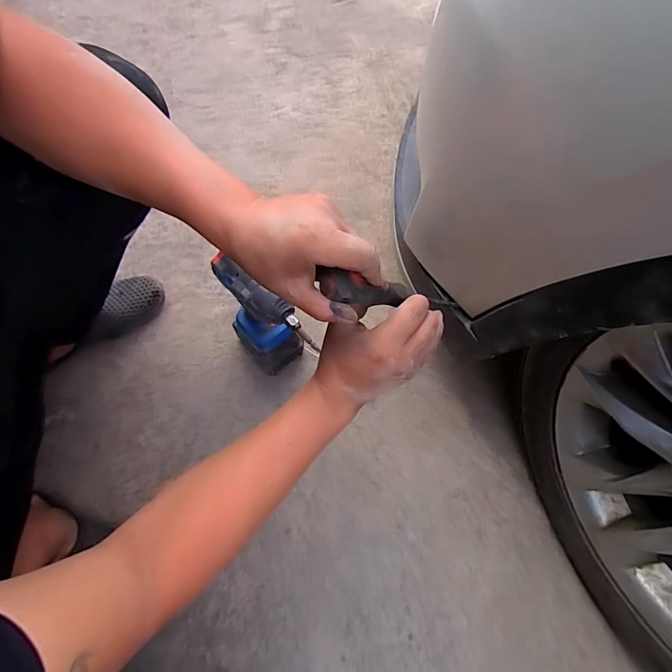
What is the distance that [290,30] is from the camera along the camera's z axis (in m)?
1.161

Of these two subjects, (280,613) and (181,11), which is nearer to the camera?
(280,613)

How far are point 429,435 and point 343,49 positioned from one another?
1.119 metres

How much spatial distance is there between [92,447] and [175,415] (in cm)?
13.8

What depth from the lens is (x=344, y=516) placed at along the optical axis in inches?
27.05

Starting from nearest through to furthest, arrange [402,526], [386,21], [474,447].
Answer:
[402,526]
[474,447]
[386,21]

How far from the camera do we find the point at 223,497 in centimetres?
37.4

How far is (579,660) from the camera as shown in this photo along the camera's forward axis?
2.175ft

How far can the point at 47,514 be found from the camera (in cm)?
55.0

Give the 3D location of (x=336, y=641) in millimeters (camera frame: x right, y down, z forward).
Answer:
(1, 481, 621)

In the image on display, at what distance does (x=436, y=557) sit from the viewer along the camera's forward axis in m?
0.675

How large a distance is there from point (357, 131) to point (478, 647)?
3.721 feet

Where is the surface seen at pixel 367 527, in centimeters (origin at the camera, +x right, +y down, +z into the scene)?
(5.5, 33.4, 68.7)

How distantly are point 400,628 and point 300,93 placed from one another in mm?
1217

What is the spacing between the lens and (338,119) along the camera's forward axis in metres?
1.041

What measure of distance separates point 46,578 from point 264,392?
0.478m

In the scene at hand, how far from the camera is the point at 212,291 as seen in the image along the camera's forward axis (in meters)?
0.817

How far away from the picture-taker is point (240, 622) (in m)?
0.613

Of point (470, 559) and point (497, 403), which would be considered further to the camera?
point (497, 403)

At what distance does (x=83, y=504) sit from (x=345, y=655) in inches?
18.67

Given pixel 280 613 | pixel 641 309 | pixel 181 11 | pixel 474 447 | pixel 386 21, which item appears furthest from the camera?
pixel 386 21

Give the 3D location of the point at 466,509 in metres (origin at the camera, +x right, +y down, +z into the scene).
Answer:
(0.237, 0.315, 0.715)

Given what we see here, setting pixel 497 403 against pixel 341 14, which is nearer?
pixel 497 403
